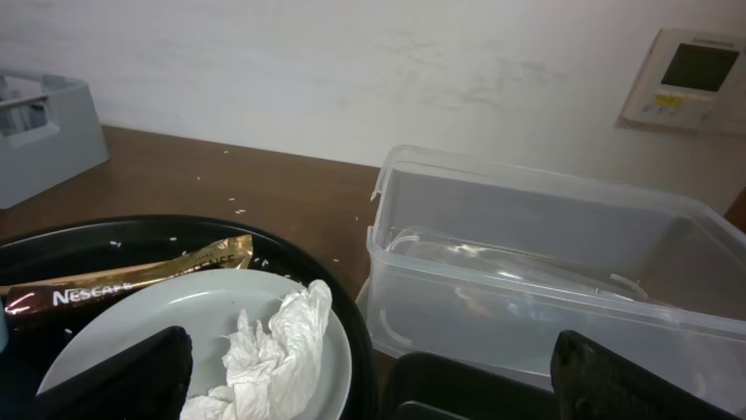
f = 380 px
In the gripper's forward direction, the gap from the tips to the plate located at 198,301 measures 7 inches.
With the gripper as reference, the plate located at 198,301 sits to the left.
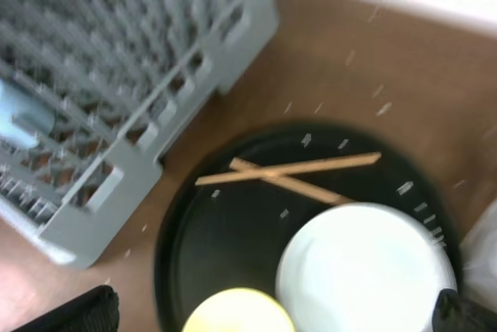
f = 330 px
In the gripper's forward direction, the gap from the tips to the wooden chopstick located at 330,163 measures 14 inches.
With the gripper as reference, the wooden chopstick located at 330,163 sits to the right.
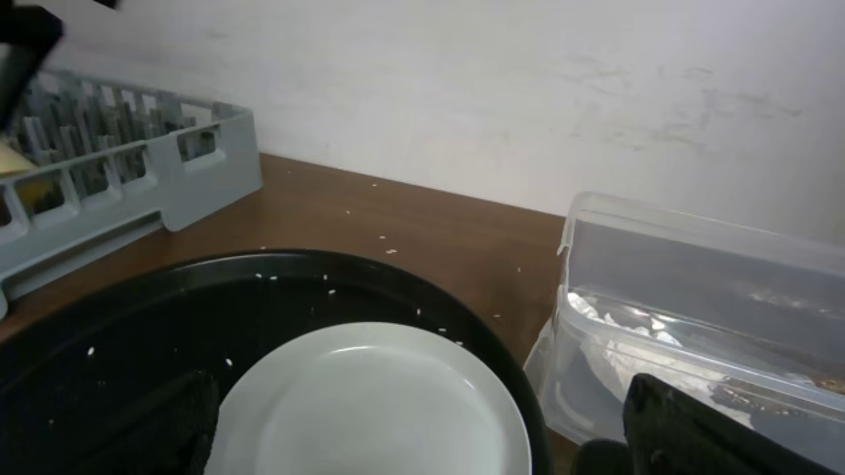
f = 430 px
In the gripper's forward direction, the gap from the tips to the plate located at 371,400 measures 6 inches.
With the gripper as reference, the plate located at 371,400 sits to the left.
